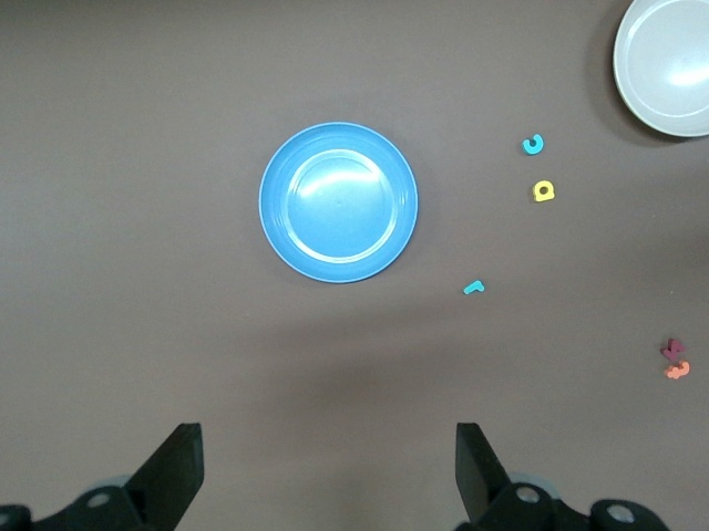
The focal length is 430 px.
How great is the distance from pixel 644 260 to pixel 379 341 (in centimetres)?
36.7

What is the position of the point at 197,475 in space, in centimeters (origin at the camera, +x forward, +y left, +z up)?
(14.6, 5.5, -7.0)

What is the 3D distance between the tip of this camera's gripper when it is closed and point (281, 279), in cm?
41.5

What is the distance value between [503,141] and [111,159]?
50.4 cm

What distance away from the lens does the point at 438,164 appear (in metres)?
0.550

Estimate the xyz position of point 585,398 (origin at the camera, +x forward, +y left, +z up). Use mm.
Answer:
(586, -313, -177)

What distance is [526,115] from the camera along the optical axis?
543 millimetres

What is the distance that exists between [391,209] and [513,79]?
8.85 inches

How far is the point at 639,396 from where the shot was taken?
58.6cm

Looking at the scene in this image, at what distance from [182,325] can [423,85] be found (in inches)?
17.47

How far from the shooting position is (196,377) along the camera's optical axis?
58.2cm

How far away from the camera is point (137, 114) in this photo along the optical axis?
1.776 ft

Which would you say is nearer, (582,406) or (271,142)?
(271,142)

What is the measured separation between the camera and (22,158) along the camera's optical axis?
1.798ft

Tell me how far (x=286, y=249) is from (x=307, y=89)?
0.669 ft

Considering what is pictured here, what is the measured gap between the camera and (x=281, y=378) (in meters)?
0.582

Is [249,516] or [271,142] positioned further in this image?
[249,516]

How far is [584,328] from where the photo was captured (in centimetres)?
57.5

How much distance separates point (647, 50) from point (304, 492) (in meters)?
0.735

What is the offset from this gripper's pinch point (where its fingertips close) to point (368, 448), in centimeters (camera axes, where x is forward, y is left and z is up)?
(42.9, -2.5, -18.5)

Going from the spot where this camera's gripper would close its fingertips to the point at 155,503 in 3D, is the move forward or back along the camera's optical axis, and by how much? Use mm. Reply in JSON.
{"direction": "back", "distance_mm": 48}

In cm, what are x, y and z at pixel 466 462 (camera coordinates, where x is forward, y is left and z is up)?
(13.4, -3.4, -6.0)

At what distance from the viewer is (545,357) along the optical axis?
1.901 feet

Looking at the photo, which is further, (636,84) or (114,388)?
(114,388)

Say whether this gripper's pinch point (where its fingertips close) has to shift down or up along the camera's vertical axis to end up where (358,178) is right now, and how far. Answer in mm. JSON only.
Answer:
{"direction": "up", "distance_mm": 178}
